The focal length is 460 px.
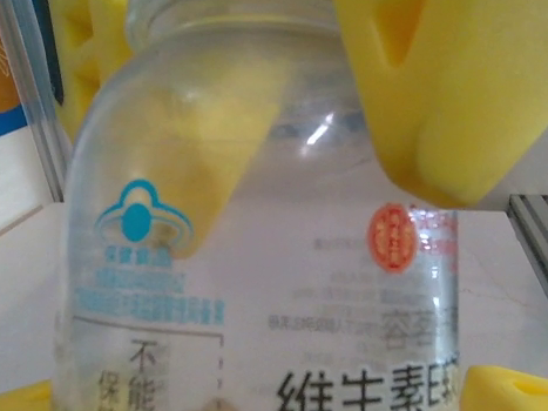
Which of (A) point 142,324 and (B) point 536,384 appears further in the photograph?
(B) point 536,384

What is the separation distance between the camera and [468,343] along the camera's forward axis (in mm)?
388

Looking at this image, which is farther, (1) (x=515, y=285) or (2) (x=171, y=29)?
(1) (x=515, y=285)

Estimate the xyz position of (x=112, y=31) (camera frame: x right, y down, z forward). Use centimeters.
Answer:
(-2.6, -2.8, 7.5)

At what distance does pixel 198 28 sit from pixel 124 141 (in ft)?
0.06

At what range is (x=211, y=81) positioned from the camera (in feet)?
0.18

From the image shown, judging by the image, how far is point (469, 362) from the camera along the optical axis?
0.37 m

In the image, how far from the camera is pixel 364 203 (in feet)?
0.18

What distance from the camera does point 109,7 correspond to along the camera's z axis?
0.246ft

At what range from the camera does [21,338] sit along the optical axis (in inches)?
17.63

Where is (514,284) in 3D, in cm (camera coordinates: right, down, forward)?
(24.5, 8.1, 46.1)

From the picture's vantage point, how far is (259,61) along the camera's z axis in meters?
0.06

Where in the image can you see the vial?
[257,290]

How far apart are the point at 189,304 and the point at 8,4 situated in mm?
817

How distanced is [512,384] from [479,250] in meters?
0.49

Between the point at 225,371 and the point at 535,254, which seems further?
the point at 535,254

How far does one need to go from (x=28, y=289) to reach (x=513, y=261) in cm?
54.9

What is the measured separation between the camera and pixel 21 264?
1.920ft
